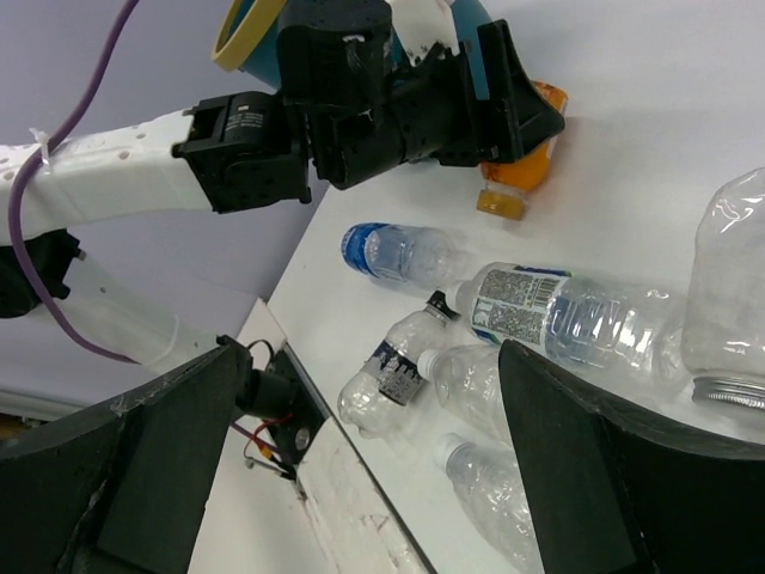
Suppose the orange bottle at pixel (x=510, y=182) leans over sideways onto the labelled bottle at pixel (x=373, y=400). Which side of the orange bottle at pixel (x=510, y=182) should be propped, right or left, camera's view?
left

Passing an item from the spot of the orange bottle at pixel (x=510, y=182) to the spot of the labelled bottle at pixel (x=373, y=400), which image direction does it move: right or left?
left

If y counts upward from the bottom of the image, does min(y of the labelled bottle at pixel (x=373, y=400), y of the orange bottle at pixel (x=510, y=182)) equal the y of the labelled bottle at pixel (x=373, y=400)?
yes

